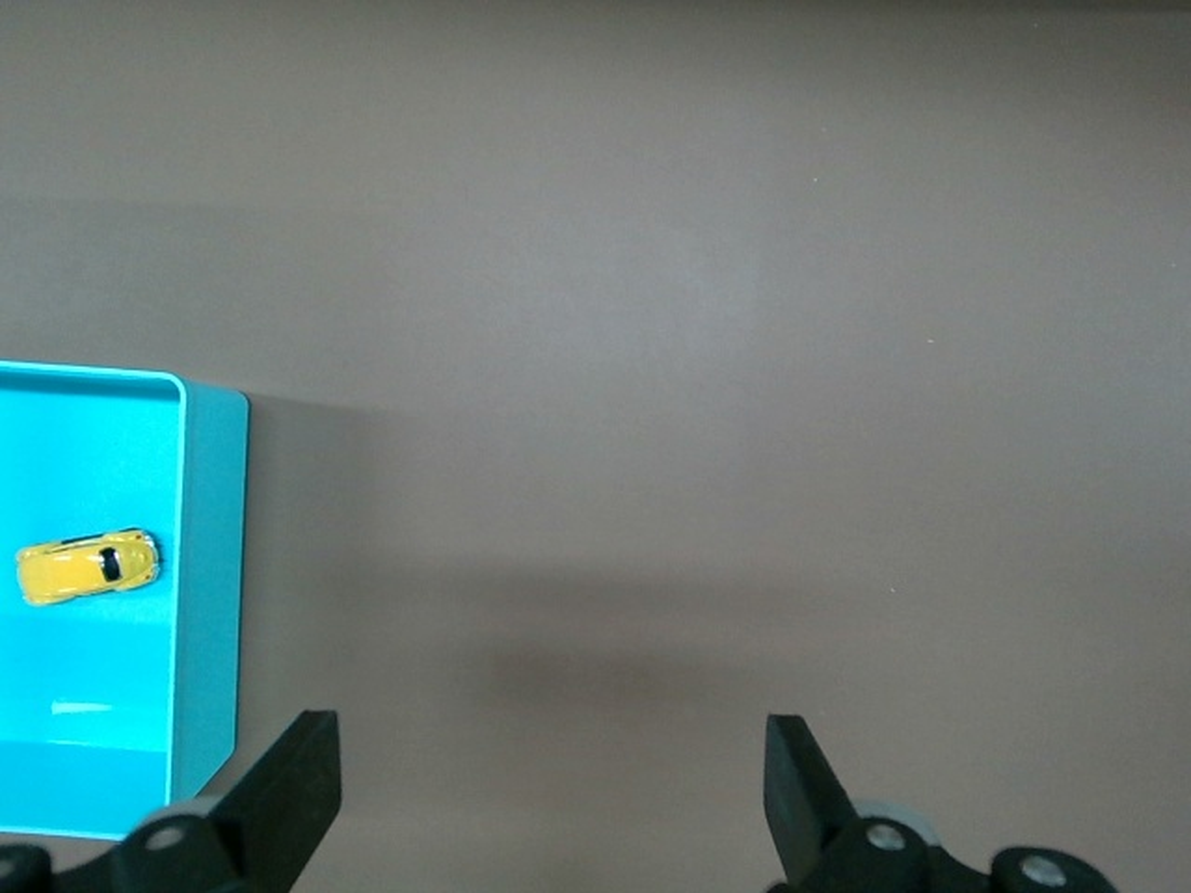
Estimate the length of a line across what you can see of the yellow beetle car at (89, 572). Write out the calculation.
Actual size ≈ 4.3 cm
Edge pixels: (82, 538), (93, 592)
Apparent size = √((93 − 82)² + (592 − 538)²) = 55 px
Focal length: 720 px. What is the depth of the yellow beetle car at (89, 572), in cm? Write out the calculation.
Distance = focal length × actual size ÷ apparent size = 720 × 4.3 ÷ 55 = 56.3 cm
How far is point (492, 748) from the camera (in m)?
0.58
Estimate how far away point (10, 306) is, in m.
0.57
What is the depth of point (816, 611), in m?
0.57
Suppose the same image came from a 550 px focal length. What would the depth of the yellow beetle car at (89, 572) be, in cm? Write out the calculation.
Distance = focal length × actual size ÷ apparent size = 550 × 4.3 ÷ 55 = 43.0 cm
